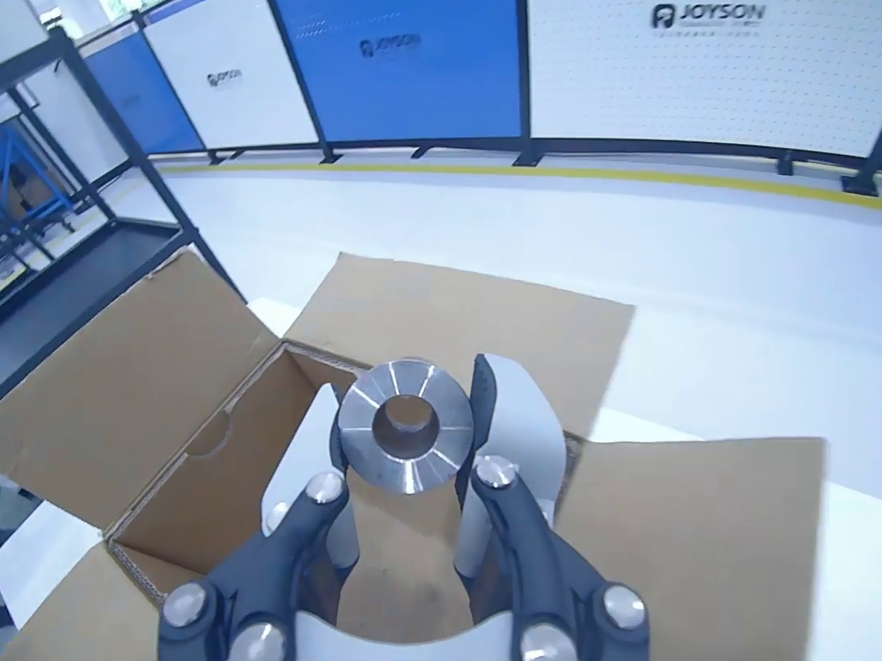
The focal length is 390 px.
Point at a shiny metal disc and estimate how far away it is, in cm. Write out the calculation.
Position in the image: (391, 397)
Endpoints: (385, 364), (427, 489)
Size in pixels = √((427 − 385)² + (489 − 364)²) = 132 px
Real size ≈ 3.8 cm
Depth = focal length × real size ÷ size in pixels = 390 × 3.8 ÷ 132 = 11.2 cm
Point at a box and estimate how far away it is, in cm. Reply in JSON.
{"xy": [158, 424], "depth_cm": 33.4}
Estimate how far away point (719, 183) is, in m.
1.637
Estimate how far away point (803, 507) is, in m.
0.151
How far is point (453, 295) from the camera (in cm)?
34.5
